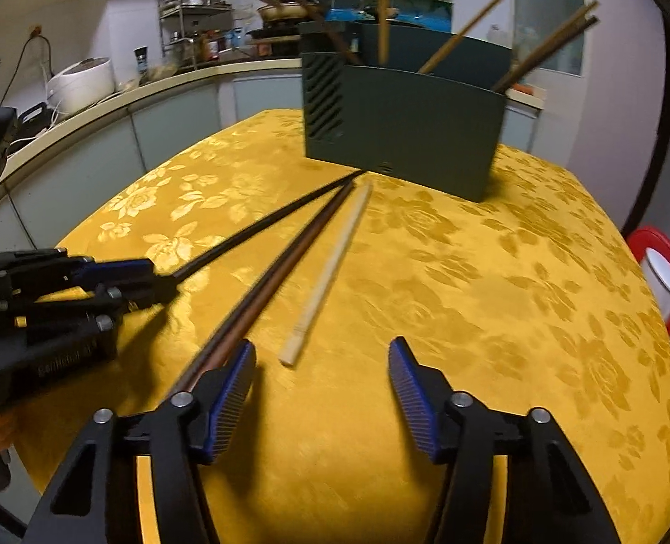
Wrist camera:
Looking through the camera, point (303, 358) is about 13.5cm away.
From the viewpoint of this photo, point (424, 433) is 7.0cm away.
Measured from the camera, point (433, 142) is 24.0cm away.
The depth of point (411, 437) is 10.7cm.
The distance between the lens and point (109, 397) is 10.6cm.
Depth-wise, of point (270, 90) and point (373, 311), the nearer is point (373, 311).
Going straight from point (109, 397) to point (433, 142) covers 31.5cm.
